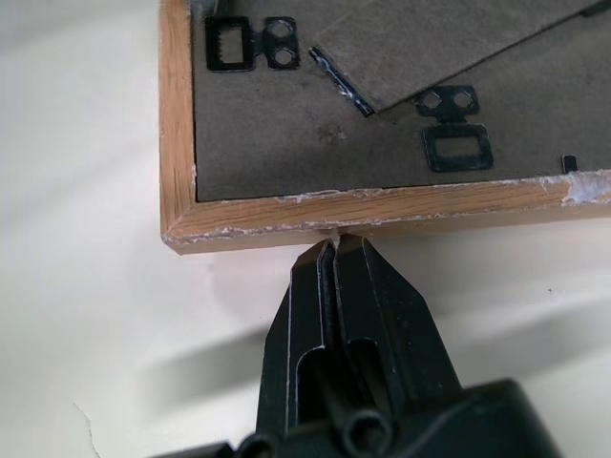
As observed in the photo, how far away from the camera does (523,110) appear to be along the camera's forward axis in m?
0.115

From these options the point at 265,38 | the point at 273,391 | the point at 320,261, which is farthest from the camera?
the point at 265,38

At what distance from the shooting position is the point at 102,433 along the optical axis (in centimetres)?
10.7

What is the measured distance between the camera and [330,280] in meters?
0.083

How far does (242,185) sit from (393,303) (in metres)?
0.053

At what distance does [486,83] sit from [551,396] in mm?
97

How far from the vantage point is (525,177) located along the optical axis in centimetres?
10.9

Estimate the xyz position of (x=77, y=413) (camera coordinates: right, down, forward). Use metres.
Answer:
(-0.065, 0.054, 0.108)

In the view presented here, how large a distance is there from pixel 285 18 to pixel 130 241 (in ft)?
0.298

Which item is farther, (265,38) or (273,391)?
(265,38)

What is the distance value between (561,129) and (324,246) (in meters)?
0.083

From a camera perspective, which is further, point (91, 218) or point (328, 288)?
point (91, 218)

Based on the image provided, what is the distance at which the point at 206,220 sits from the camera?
0.097 metres

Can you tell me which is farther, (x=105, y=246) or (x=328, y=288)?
(x=105, y=246)

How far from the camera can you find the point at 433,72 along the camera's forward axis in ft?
0.384

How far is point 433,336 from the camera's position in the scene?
6.4 centimetres

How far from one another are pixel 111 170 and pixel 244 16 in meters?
0.070

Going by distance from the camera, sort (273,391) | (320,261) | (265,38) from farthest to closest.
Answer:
(265,38) > (320,261) > (273,391)

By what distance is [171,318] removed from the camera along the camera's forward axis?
118mm

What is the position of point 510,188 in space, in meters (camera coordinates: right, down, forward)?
(0.059, -0.011, 0.105)

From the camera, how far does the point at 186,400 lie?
0.111m

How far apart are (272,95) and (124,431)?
0.352ft

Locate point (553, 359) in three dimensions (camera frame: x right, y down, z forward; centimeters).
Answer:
(7.8, 4.0, 11.5)
